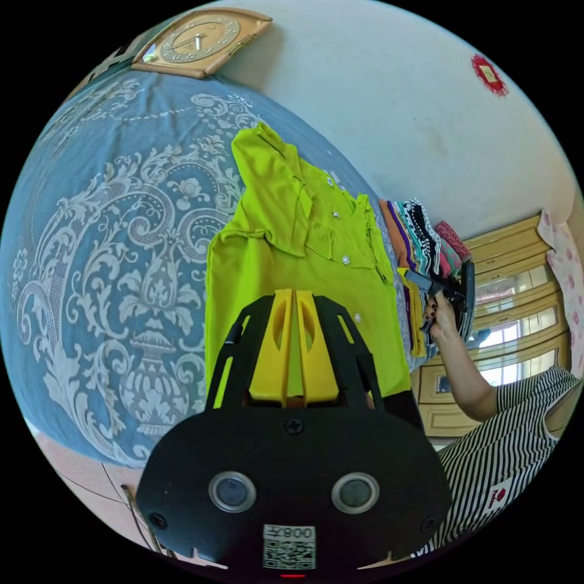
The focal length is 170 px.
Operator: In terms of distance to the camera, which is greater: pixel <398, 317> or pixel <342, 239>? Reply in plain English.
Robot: Between pixel <398, 317> and pixel <342, 239>, the one lying at greater depth is pixel <398, 317>.
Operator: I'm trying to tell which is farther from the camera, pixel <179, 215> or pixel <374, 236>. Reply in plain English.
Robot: For pixel <179, 215> versus pixel <374, 236>, the deeper object is pixel <374, 236>.
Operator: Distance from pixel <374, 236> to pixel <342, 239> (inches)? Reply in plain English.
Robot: Pixel <342, 239> and pixel <374, 236> are 11 inches apart.
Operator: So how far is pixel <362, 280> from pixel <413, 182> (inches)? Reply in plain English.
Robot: The straight-line distance between pixel <362, 280> and pixel <413, 182> is 47 inches.
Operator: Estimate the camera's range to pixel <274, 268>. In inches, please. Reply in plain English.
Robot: The distance from the camera to pixel <274, 268> is 13 inches.
